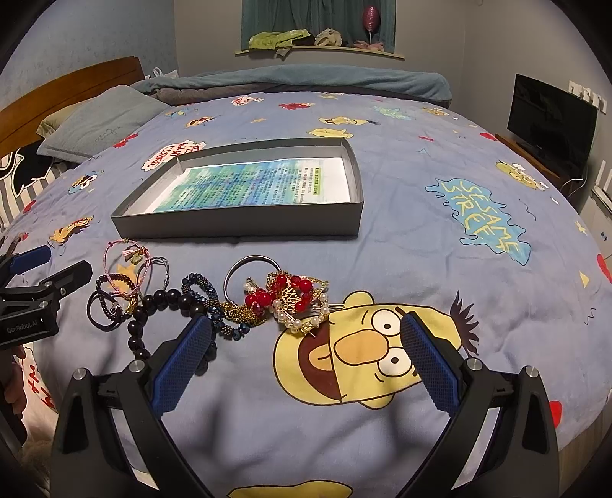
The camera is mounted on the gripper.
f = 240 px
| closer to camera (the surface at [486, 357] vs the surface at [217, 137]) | The surface at [486, 357]. |
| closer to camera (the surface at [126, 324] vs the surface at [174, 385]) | The surface at [174, 385]. |
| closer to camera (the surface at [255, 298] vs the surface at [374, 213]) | The surface at [255, 298]. |
